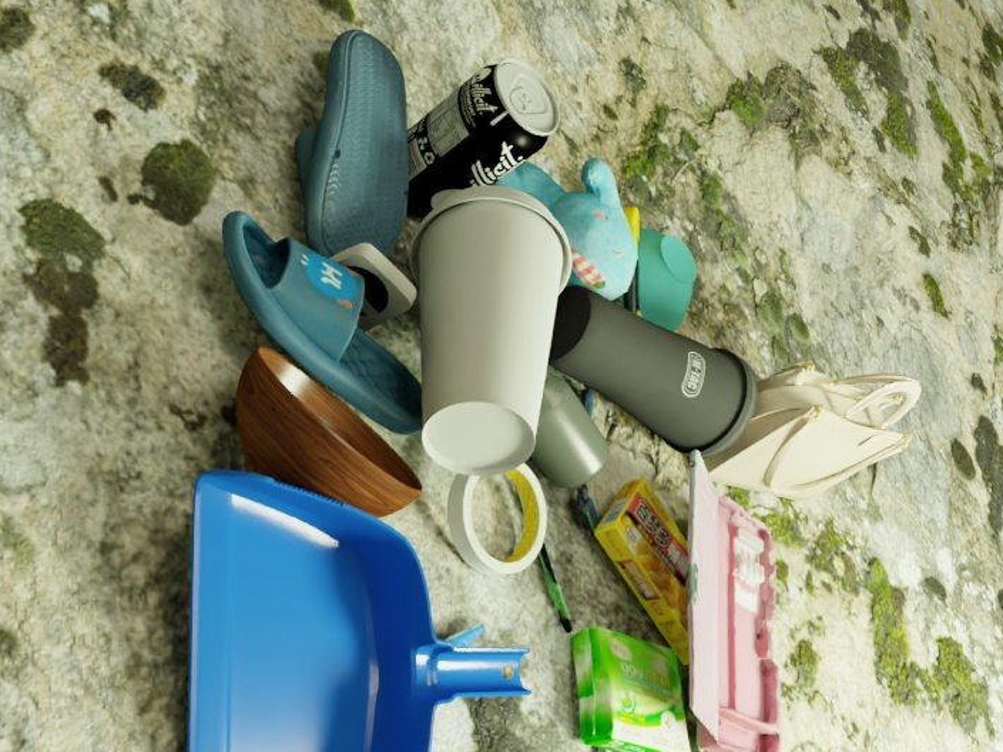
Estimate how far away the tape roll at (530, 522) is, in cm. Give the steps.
Opposite edges: (517, 466), (517, 573)
True span across the line of sight ≈ 8.4 cm
Apparent span = 573 − 466 = 107 px
Focal length ≈ 1310 px
Depth = focal length × true span ÷ apparent span = 1310 × 8.4 ÷ 107 = 102.8 cm
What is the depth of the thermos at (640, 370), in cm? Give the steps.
Opposite edges: (553, 329), (750, 417)
True span across the line of sight ≈ 19.4 cm
Apparent span = √((750 − 553)² + (417 − 329)²) = 216 px
Depth = focal length × true span ÷ apparent span = 1310 × 19.4 ÷ 216 = 117.7 cm
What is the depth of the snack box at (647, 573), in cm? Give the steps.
Opposite edges: (598, 521), (690, 658)
True span across the line of sight ≈ 14.4 cm
Apparent span = √((690 − 598)² + (658 − 521)²) = 165 px
Depth = focal length × true span ÷ apparent span = 1310 × 14.4 ÷ 165 = 114.3 cm
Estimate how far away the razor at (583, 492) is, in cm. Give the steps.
Opposite edges: (584, 389), (589, 530)
True span across the line of sight ≈ 12.4 cm
Apparent span = √((589 − 584)² + (530 − 389)²) = 141 px
Depth = focal length × true span ÷ apparent span = 1310 × 12.4 ÷ 141 = 115.2 cm
